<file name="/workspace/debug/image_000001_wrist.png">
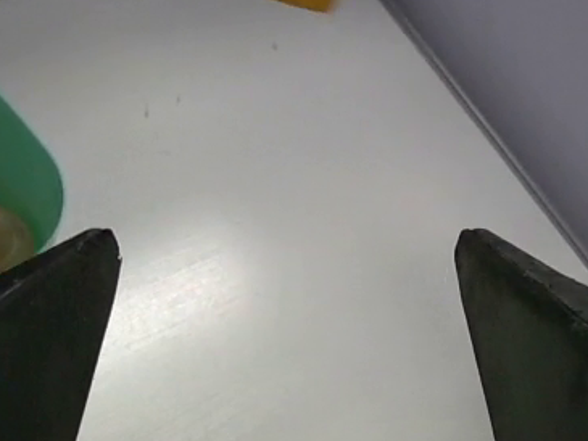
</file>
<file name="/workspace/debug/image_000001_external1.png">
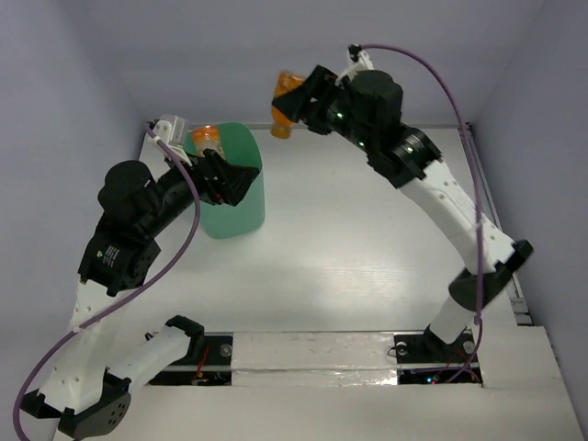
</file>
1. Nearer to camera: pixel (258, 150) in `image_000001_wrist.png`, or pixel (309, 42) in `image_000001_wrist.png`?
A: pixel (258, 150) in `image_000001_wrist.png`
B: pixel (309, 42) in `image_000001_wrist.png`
A: pixel (258, 150) in `image_000001_wrist.png`
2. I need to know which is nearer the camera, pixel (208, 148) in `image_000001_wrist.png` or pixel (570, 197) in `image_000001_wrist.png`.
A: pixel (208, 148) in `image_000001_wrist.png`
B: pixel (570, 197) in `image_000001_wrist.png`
A: pixel (208, 148) in `image_000001_wrist.png`
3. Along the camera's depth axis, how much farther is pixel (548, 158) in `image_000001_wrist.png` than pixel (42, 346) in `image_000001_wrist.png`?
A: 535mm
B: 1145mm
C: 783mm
C: 783mm
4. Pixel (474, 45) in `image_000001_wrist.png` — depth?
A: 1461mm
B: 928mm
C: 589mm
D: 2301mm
B: 928mm
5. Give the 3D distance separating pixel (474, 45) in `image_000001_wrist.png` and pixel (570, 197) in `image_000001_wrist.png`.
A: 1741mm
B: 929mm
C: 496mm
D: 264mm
D: 264mm
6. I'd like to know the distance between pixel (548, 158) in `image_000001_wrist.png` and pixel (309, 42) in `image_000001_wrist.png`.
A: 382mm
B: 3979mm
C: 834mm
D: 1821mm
A: 382mm
